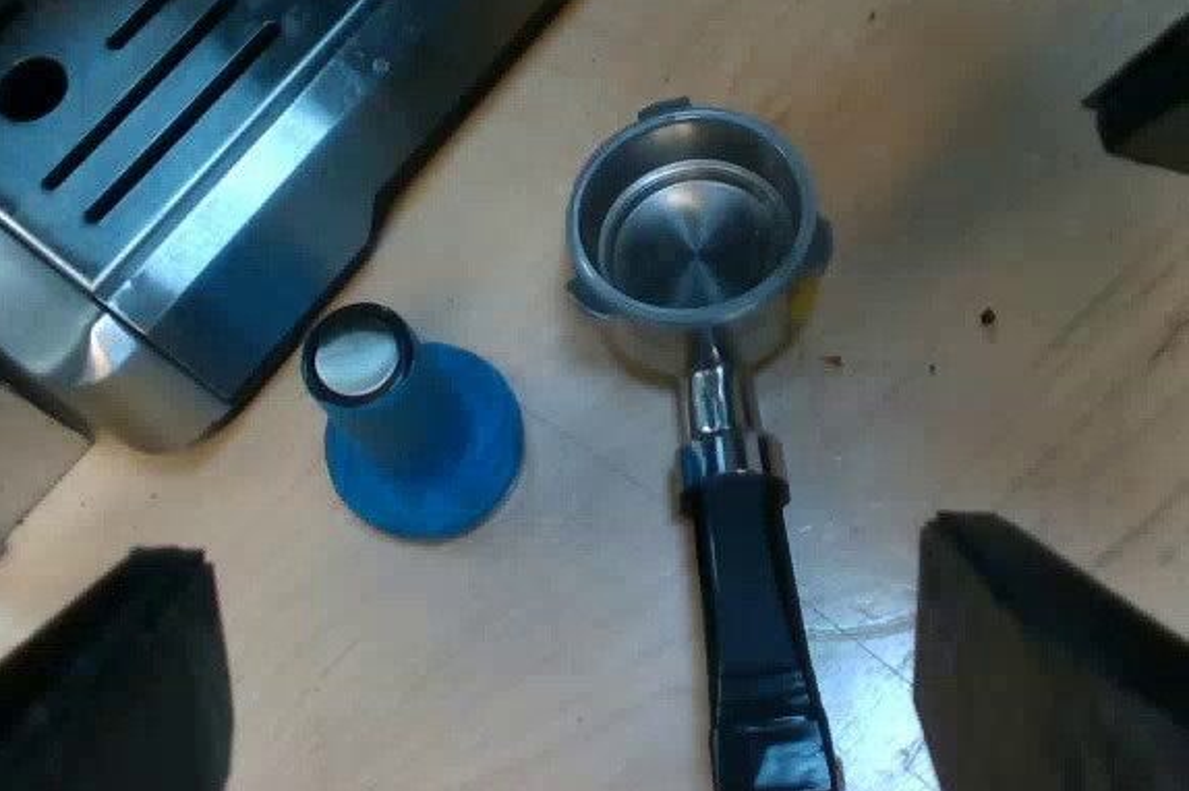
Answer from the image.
1. To get the portafilter sliding away from the round blue tamper, which side of it do I hit, right or left, camera view?
left
2. Taking the top-left corner as the origin, which would have the maximum y pixel coordinate, the round blue tamper or the portafilter?
the round blue tamper
3. If you removed whichever of the portafilter or the round blue tamper is further left in the image, which would remain?
the portafilter
